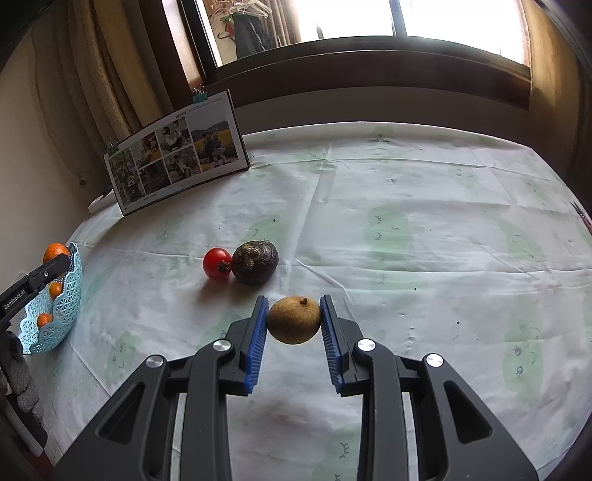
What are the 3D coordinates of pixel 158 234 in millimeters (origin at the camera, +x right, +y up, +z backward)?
(-193, 14, -282)

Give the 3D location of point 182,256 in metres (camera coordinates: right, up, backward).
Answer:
(-0.126, -0.014, -0.234)

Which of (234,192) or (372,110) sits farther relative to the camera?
(372,110)

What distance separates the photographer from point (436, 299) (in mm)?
136

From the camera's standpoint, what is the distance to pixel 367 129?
0.338 meters

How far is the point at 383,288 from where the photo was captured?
0.154 meters

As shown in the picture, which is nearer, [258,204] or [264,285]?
[264,285]

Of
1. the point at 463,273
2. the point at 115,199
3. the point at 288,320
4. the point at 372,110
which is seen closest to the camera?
the point at 288,320

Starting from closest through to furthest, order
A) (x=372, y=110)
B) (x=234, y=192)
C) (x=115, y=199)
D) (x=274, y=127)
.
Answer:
1. (x=234, y=192)
2. (x=115, y=199)
3. (x=372, y=110)
4. (x=274, y=127)

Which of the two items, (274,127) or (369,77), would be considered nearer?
(369,77)

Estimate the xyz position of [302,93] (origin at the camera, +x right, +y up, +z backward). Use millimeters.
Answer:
(24, 447, -571)

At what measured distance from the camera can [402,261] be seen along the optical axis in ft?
0.547

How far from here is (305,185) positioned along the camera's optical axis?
0.272 metres

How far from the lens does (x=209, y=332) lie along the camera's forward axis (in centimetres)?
16.1

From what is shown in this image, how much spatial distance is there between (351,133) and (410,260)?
271mm

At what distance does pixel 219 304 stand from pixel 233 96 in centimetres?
71.4

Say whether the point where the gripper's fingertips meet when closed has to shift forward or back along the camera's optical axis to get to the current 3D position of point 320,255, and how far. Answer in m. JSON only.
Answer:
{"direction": "forward", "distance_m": 0.062}

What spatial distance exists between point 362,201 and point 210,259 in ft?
0.525

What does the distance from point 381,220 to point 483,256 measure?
0.104 m

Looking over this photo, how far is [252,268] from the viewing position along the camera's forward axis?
17.4cm

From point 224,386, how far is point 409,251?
0.547 ft

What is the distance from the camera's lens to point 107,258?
27.9 cm

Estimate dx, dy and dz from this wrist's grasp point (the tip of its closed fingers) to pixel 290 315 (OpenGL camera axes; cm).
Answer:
(-0.3, 0.2, 2.3)

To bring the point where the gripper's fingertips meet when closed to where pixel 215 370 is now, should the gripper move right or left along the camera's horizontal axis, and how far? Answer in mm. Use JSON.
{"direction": "left", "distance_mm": 27}

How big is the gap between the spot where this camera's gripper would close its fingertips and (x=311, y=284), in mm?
46

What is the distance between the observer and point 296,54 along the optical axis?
0.558 m

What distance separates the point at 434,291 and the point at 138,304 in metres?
0.276
